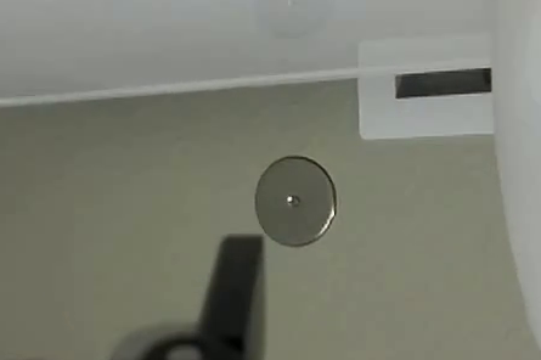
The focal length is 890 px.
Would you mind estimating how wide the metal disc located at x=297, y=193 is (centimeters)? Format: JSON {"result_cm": 9.2}
